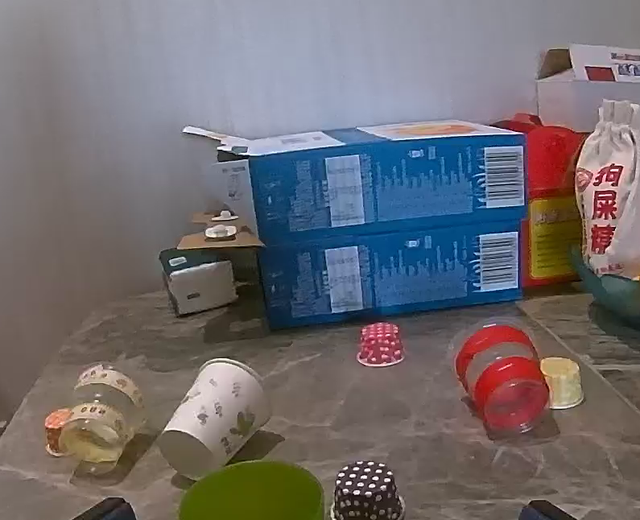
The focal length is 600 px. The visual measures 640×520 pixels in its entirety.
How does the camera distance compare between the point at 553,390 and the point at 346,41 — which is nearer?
the point at 553,390

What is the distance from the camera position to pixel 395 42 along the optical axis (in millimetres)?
859

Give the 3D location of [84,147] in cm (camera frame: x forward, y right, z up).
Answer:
(84.6, -35.1, 17.9)

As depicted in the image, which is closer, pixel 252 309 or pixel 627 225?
pixel 627 225

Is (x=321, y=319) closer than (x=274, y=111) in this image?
Yes

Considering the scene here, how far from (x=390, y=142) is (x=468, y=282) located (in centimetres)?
18.6

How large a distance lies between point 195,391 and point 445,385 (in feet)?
0.724

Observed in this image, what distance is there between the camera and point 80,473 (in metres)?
0.441

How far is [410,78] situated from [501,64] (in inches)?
5.96

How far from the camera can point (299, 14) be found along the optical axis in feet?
2.735

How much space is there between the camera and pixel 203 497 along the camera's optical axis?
11.10 inches

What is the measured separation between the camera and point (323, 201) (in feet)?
2.099

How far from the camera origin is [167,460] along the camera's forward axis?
17.70 inches

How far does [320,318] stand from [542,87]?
52.8 cm

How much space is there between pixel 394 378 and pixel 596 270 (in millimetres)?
235

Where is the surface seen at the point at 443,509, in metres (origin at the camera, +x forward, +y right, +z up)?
(0.358, 0.080, -0.160)

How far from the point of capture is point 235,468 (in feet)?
0.965

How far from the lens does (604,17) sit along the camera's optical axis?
87.5cm

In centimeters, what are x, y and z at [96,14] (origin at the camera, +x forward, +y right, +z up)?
(79.7, -32.6, 37.7)

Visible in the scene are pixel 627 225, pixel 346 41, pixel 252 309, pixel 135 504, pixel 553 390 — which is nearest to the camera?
pixel 135 504

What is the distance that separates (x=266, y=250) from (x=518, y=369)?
32.2 centimetres

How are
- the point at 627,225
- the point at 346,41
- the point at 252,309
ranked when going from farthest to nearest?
the point at 346,41
the point at 252,309
the point at 627,225

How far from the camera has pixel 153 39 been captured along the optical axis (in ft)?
2.686
